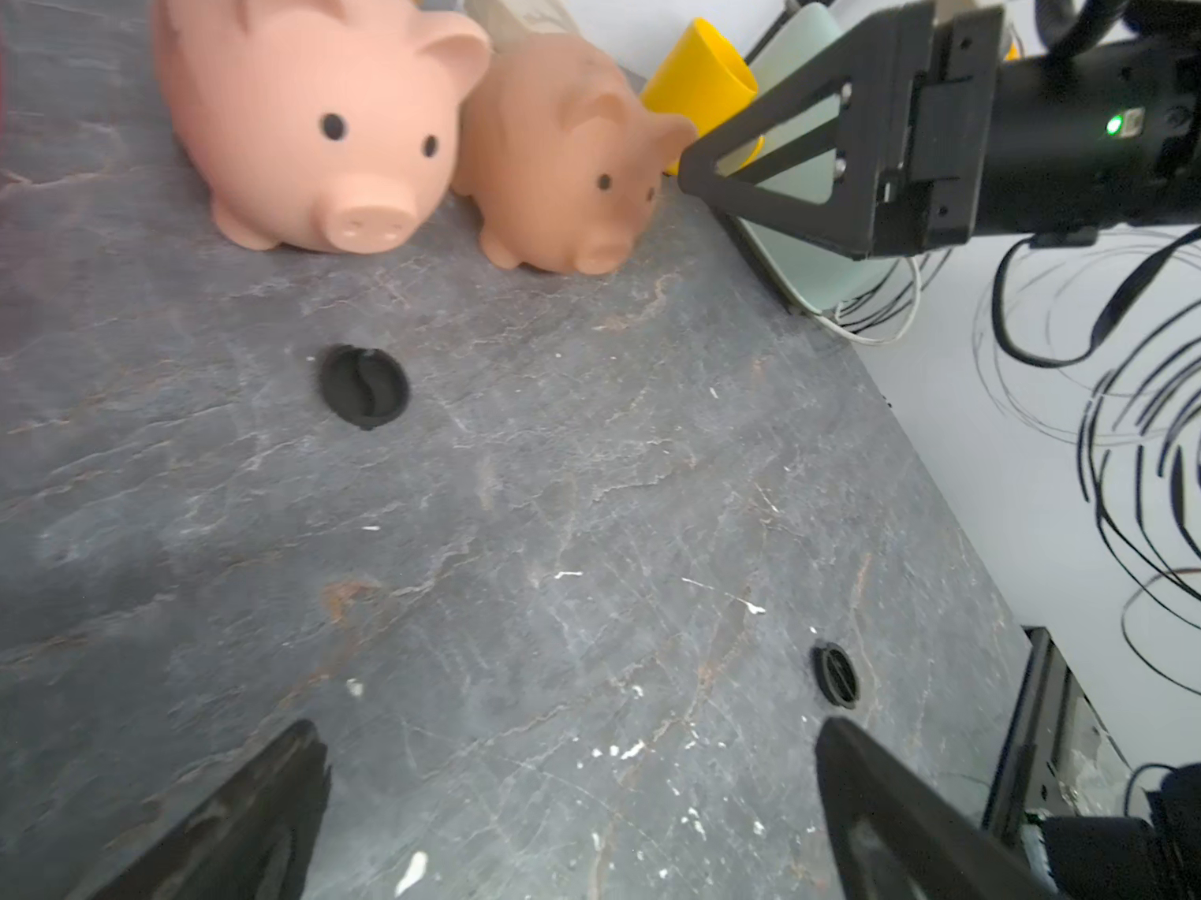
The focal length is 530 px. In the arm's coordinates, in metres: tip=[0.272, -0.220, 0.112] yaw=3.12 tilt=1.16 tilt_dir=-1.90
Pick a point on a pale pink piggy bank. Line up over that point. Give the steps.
Pale pink piggy bank: at (314, 80)
Spot straight below the gripper: (372, 767)
Gap right in the picture ≈ -0.082 m
Gap up in the picture ≈ 0.169 m
Picture right, in the arm's axes = (cos(yaw), sin(yaw)) = (cos(3.12), sin(3.12)) = (-1.000, 0.022)
Picture up, in the arm's axes = (-sin(yaw), cos(yaw)) = (-0.022, -1.000)
Move = gap right × picture right + gap up × picture up = -0.082 × (-1.000, 0.022) + 0.169 × (-0.022, -1.000) = (0.078, -0.171) m
Goal = tip + move = (0.272, -0.220) + (0.078, -0.171) = (0.350, -0.391) m
Length of the move = √(0.078² + (-0.171)²) = 0.188 m
Lined up to begin with (within 0.02 m)? 0.188 ≥ 0.02, so no
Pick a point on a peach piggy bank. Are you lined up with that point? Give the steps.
Peach piggy bank: at (566, 156)
Spot straight below the gripper: (372, 767)
Gap right in the picture ≈ 0.020 m
Gap up in the picture ≈ 0.236 m
Picture right, in the arm's axes = (cos(yaw), sin(yaw)) = (cos(3.12), sin(3.12)) = (-1.000, 0.022)
Picture up, in the arm's axes = (-sin(yaw), cos(yaw)) = (-0.022, -1.000)
Move = gap right × picture right + gap up × picture up = 0.020 × (-1.000, 0.022) + 0.236 × (-0.022, -1.000) = (-0.025, -0.236) m
Goal = tip + move = (0.272, -0.220) + (-0.025, -0.236) = (0.247, -0.456) m
Length of the move = √((-0.025)² + (-0.236)²) = 0.237 m
Lined up (within 0.02 m)? 0.237 ≥ 0.02, so no
